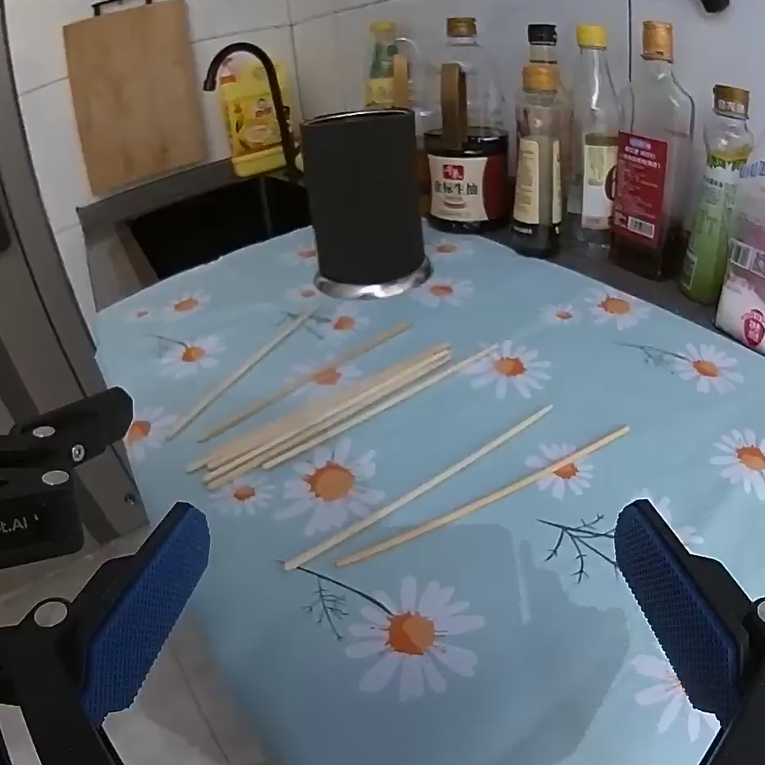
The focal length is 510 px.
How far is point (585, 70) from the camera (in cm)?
41.5
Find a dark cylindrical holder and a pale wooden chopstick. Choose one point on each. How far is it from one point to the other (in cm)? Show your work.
Dark cylindrical holder: pixel (363, 192), depth ≈ 41.8 cm
Pale wooden chopstick: pixel (527, 480), depth ≈ 27.3 cm
Offset across the image ≈ 23.8 cm
Depth offset = 41.8 - 27.3 = 14.5 cm
Total distance = √(offset across the image² + depth offset²) = √(23.8² + 14.5²) = 27.9 cm
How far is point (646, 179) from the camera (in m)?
0.416
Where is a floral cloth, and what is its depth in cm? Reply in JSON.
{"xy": [472, 707], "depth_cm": 17.3}
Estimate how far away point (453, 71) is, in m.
0.470
